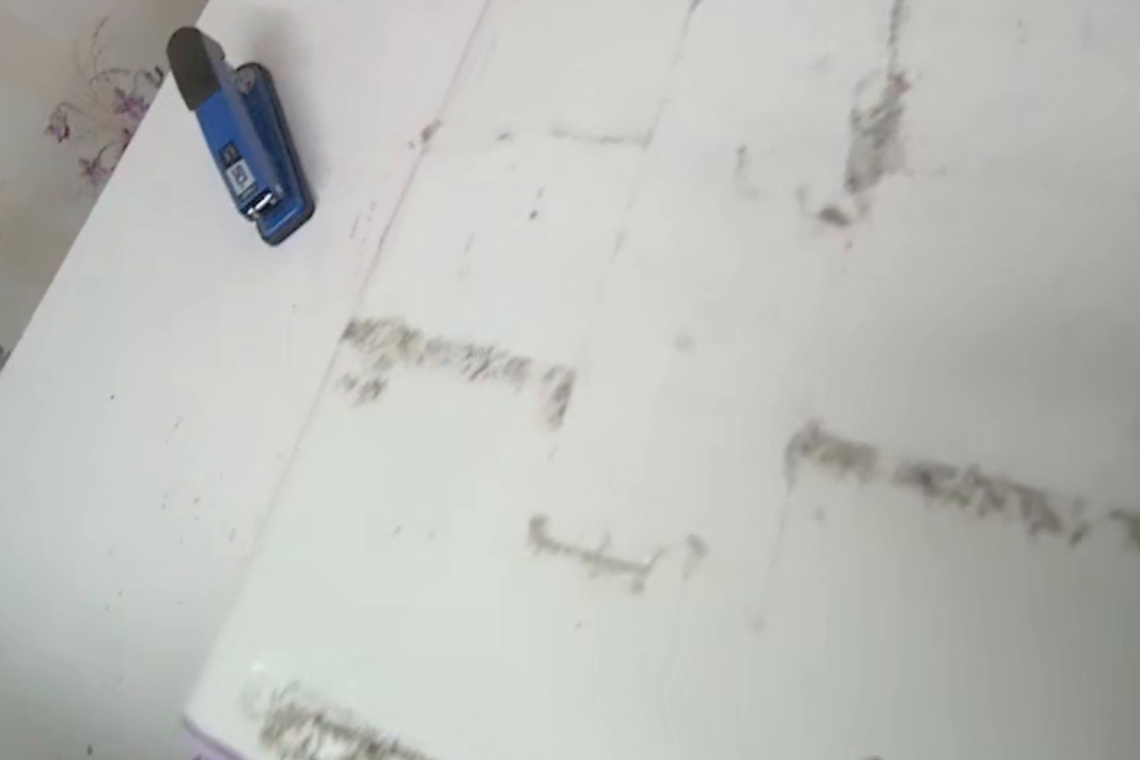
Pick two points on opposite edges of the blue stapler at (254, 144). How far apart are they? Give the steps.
Real size ~ 14.3 cm
Edges: (199, 31), (295, 229)
Apparent size = sqrt((295 - 199)**2 + (229 - 31)**2) = 220 px
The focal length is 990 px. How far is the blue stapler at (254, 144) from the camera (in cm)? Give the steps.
Depth = focal length * real size / apparent size = 990 * 14.3 / 220 = 64.3 cm
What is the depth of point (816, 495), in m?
0.167
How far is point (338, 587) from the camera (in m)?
0.201
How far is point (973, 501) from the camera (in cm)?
15.7
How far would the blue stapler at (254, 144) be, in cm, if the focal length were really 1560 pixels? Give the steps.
Depth = focal length * real size / apparent size = 1560 * 14.3 / 220 = 101.4 cm
